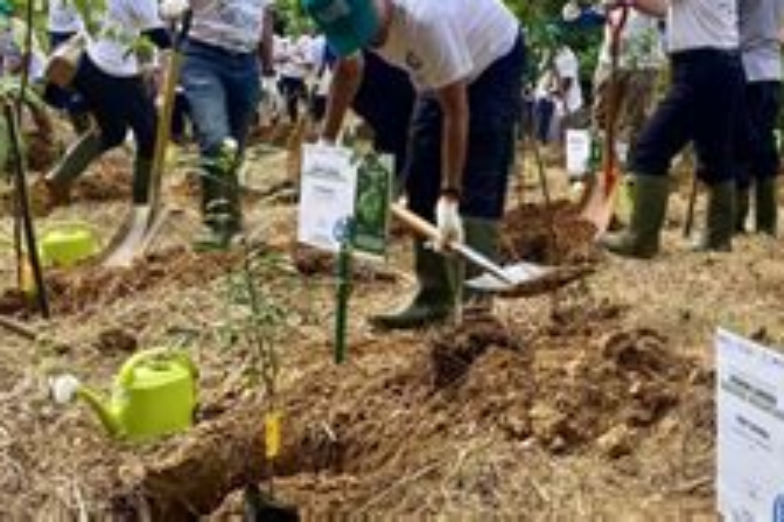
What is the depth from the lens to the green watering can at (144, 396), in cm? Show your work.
Edges: (76, 394), (198, 394)
Physical size parallel to the image plane ≈ 30.1 cm
Size in pixels = 198 - 76 = 122 px
Focal length ≈ 1530 px
Distance from the camera = focal length × physical size / size in pixels = 1530 × 30.1 / 122 = 377.5 cm
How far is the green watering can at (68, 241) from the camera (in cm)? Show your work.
Edges: (38, 244), (100, 244)
Physical size parallel to the image plane ≈ 25.0 cm
Size in pixels = 100 - 38 = 62 px
Distance from the camera = focal length × physical size / size in pixels = 1530 × 25.0 / 62 = 616.9 cm
